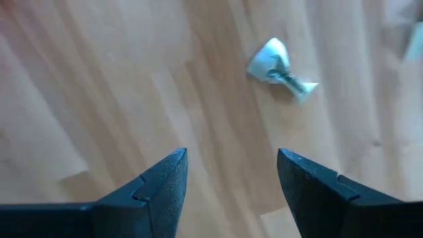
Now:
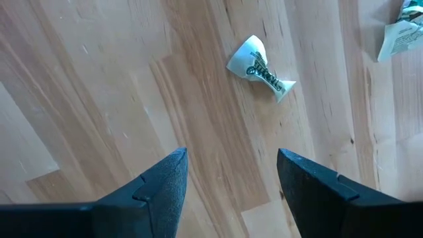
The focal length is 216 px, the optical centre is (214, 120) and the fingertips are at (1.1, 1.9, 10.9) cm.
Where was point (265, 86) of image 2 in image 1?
[286, 89]
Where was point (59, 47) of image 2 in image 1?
[88, 55]
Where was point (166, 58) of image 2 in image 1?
[187, 62]
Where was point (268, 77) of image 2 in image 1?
[288, 80]
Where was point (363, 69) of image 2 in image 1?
[389, 69]
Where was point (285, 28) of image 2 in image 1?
[306, 30]
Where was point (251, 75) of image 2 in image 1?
[271, 77]
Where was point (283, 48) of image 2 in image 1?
[305, 50]
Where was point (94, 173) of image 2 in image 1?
[119, 175]
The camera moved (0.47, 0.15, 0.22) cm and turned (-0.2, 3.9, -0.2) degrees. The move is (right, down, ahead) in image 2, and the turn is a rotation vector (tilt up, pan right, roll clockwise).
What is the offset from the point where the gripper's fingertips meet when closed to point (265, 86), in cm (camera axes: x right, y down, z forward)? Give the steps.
In image 1: (286, 89)
Lens distortion: small
With the camera's turn undone = (286, 89) rotated by (0.2, -3.9, 0.2) degrees = (270, 89)
Parallax in x = 270 − 265 = 5 px, too small to triangulate
Depth by eye ≈ 18.9 cm
Right of the camera = (x − centre x) × depth ÷ focal length = (265 − 214) × 18.9 ÷ 216 = 4.5 cm
Down from the camera = (y − centre y) × depth ÷ focal length = (86 − 120) × 18.9 ÷ 216 = -3.0 cm
From the fingertips = (right, down, depth) − fingertips = (4.5, -3.0, 18.9) − (1.1, 1.9, 10.9) = (3.4, -4.9, 8.0) cm
Would closing now pinch that exact spot? no
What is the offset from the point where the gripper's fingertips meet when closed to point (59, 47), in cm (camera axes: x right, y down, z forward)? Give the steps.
In image 1: (88, 55)
Lens distortion: small
With the camera's turn undone = (88, 55) rotated by (0.2, -3.9, 0.2) degrees = (68, 51)
Parallax in x = 68 − 59 = 9 px, too small to triangulate
Depth by eye ≈ 15.8 cm
Right of the camera ≈ -11.5 cm
Down from the camera ≈ -5.4 cm
From the fingertips = (right, down, depth) − fingertips = (-11.5, -5.4, 15.8) − (1.1, 1.9, 10.9) = (-12.6, -7.3, 4.9) cm
Would closing now pinch that exact spot? no
